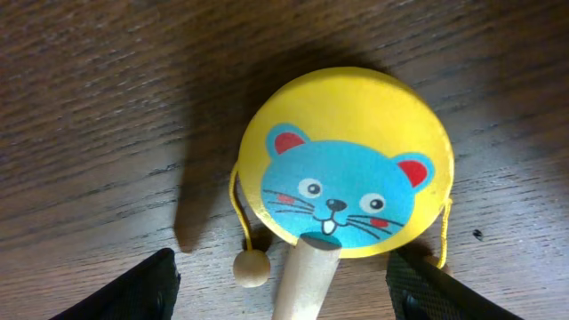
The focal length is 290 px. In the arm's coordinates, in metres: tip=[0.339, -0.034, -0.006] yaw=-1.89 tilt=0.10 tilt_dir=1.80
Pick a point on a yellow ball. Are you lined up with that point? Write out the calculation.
Yellow ball: at (252, 265)
Going straight down, the gripper lands at: (282, 262)
Error right in the picture: about -0.009 m
Error up in the picture: about 0.001 m
Picture right, in the arm's axes = (cos(yaw), sin(yaw)) = (cos(-1.89), sin(-1.89)) = (-0.314, -0.949)
Picture up, in the arm's axes = (-sin(yaw), cos(yaw)) = (0.949, -0.314)
Move = error right * picture right + error up * picture up = -0.009 * (-0.314, -0.949) + 0.001 * (0.949, -0.314) = (0.004, 0.008) m
Goal = tip + move = (0.339, -0.034) + (0.004, 0.008) = (0.343, -0.026) m
Distance to move = sqrt(0.004^2 + 0.008^2) = 0.009 m
Lined up (within 0.02 m)? 0.009 < 0.02, so yes
